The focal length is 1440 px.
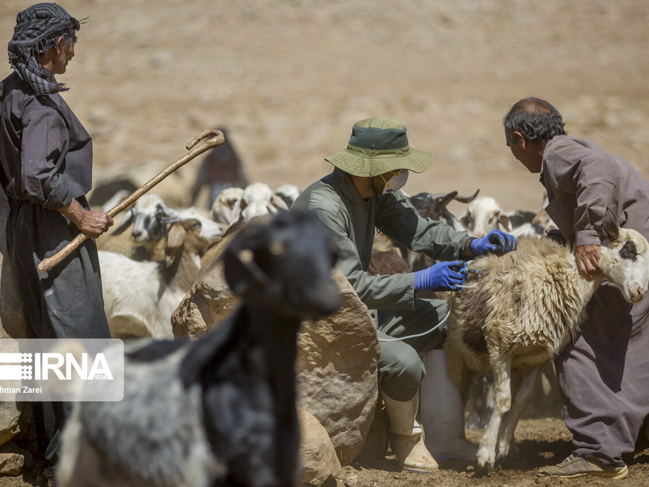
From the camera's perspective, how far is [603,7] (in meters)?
59.4

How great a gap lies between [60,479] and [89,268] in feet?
12.2

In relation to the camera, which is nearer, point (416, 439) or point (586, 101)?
point (416, 439)

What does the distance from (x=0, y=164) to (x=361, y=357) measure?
254 cm

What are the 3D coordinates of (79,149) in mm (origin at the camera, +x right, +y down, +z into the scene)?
(-1421, -546, 8374)

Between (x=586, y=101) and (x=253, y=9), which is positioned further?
(x=253, y=9)

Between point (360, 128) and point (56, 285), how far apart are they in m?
2.14

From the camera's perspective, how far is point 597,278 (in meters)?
8.71

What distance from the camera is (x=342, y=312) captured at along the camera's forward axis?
817 cm

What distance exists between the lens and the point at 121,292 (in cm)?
1357

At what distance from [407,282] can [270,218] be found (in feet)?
12.7

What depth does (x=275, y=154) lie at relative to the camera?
42548 mm

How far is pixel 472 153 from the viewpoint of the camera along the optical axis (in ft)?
134

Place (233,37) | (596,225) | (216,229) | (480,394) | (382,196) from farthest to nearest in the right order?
(233,37)
(216,229)
(480,394)
(382,196)
(596,225)

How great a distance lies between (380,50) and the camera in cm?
5645

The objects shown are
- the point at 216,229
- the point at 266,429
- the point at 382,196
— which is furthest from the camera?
the point at 216,229

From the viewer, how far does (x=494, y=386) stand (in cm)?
962

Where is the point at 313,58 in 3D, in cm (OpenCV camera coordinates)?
(-44, -706, 5498)

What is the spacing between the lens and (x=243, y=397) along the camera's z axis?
4260mm

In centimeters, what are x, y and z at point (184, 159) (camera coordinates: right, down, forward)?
(-88, -53, 900)

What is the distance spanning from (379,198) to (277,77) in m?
43.4

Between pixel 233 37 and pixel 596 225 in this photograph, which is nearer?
pixel 596 225

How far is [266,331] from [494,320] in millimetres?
4691
